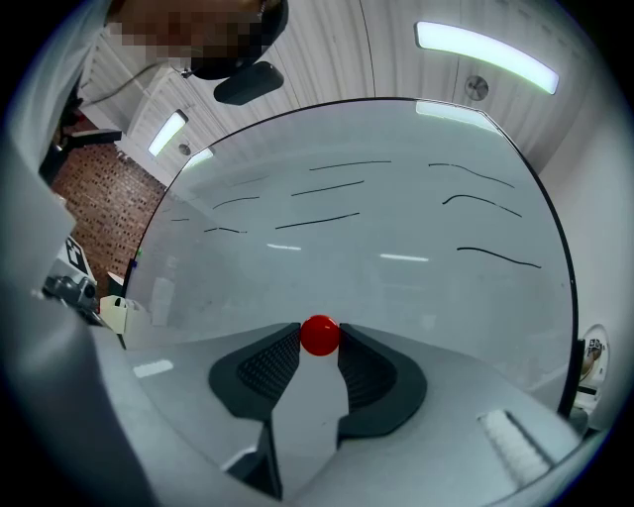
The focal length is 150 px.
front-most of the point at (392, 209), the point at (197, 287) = point at (392, 209)
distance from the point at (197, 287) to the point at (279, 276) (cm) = 15.1
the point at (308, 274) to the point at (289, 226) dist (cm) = 6.9
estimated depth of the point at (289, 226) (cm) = 18.3
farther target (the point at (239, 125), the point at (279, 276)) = point at (239, 125)
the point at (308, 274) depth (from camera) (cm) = 15.2
